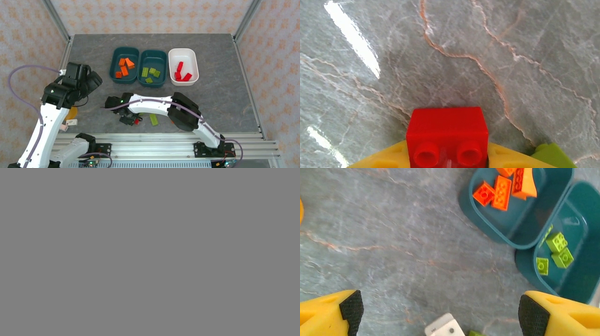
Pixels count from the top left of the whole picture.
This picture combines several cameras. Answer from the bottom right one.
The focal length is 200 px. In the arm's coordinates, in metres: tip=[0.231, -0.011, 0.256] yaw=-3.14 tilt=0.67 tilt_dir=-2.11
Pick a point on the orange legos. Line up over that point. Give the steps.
Orange legos: pixel (505, 187)
Where the gripper would land: (384, 264)
Error right in the picture: about 0.229 m
Error up in the picture: about 0.143 m
Picture right, in the arm's axes = (cos(yaw), sin(yaw)) = (cos(-3.14), sin(-3.14)) = (-1.000, -0.002)
Picture up, in the arm's axes = (-sin(yaw), cos(yaw)) = (0.002, -1.000)
Move = error right * picture right + error up * picture up = 0.229 * (-1.000, -0.002) + 0.143 * (0.002, -1.000) = (-0.229, -0.143) m
Goal = tip + move = (0.231, -0.011) + (-0.229, -0.143) = (0.002, -0.154) m
Distance to move = sqrt((-0.229)^2 + (-0.143)^2) = 0.270 m
Already lined up (within 0.02 m)? 0.270 >= 0.02, so no
